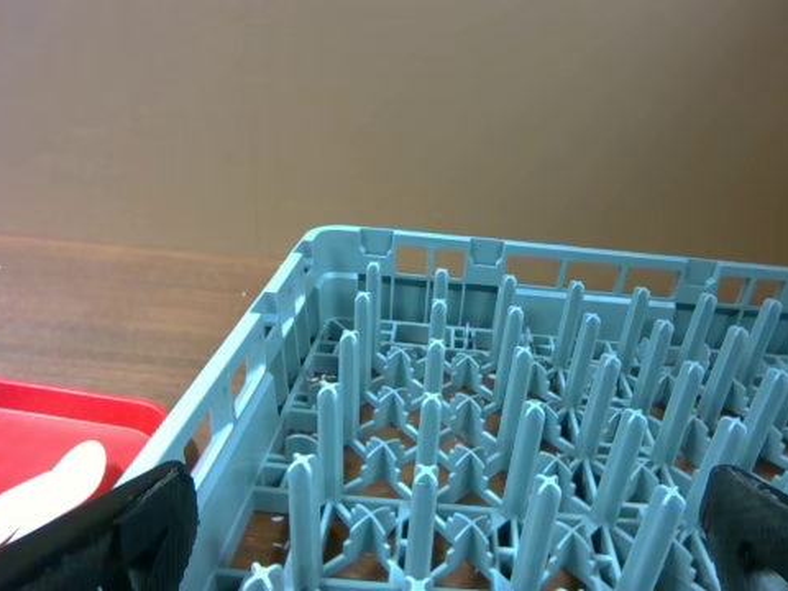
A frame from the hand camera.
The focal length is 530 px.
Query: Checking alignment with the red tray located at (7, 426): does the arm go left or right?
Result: Left for the red tray.
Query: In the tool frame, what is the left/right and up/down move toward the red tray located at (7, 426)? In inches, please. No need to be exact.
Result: You'd move 11 in to the left and 6 in down.
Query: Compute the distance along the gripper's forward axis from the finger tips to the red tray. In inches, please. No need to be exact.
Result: Approximately 8 in.
